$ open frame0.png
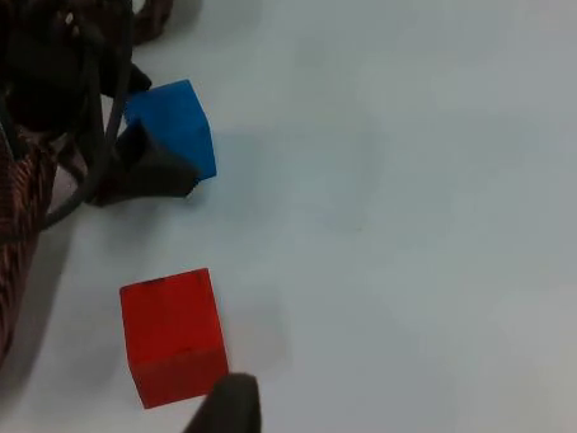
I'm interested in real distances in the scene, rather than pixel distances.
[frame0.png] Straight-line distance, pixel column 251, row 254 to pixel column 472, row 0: 0.311 m.
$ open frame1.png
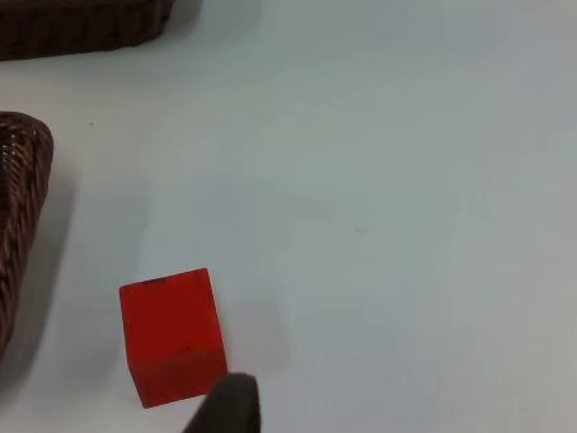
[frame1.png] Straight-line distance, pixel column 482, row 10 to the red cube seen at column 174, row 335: 0.399 m.
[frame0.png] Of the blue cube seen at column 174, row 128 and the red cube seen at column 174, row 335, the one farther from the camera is the blue cube.
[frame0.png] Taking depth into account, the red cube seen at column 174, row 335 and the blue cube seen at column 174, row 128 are 0.149 m apart.
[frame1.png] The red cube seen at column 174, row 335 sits 0.392 m from the camera.
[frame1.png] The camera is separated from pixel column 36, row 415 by 0.421 m.
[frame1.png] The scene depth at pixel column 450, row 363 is 0.429 m.
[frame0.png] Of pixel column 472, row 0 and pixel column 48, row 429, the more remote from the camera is pixel column 472, row 0.
